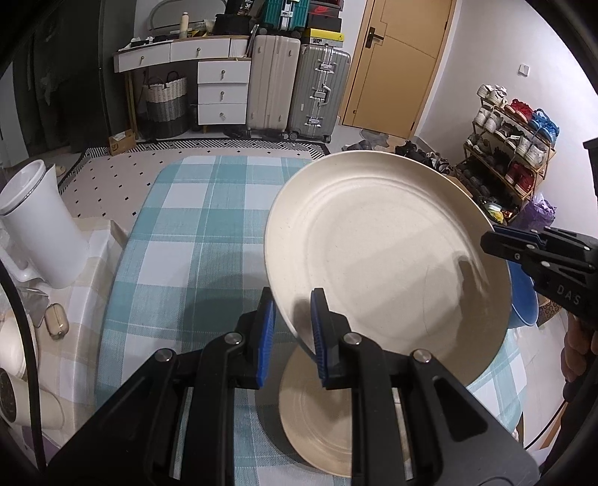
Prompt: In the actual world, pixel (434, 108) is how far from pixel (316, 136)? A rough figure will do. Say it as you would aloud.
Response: one hundred eighty-one centimetres

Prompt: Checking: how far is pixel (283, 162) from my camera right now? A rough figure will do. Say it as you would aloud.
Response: sixty-one centimetres

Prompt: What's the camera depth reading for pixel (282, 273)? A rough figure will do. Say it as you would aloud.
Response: fourteen centimetres

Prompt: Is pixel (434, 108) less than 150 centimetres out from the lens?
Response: no

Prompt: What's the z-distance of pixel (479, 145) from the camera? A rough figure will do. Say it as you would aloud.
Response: one hundred thirty-nine centimetres

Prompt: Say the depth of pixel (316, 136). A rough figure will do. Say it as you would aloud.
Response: one hundred eighty-seven centimetres

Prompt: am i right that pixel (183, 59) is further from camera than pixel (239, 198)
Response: yes

